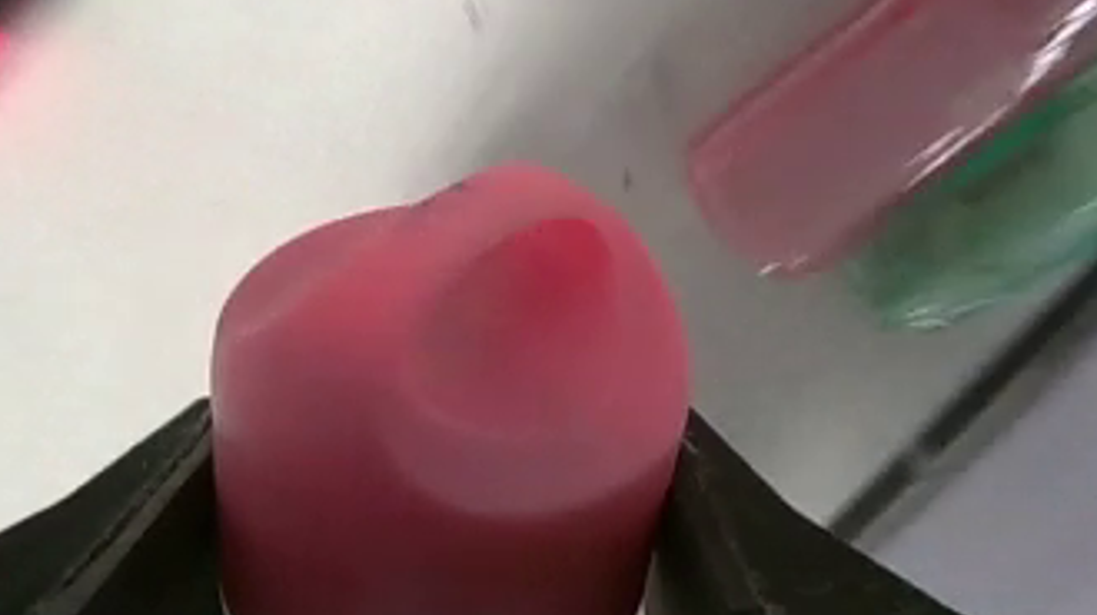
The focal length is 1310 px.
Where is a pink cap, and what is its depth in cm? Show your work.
Pixel: (453, 373)
Edges: (217, 448), (676, 448)
Size in pixels = 676 - 217 = 459 px
Physical size ~ 4.0 cm
Depth = focal length * physical size / size in pixels = 1310 * 4.0 / 459 = 11.4 cm
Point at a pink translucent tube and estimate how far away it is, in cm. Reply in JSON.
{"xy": [975, 31], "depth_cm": 17.9}
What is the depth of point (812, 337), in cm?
21.6
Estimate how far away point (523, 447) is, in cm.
10.5
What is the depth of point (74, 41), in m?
0.20
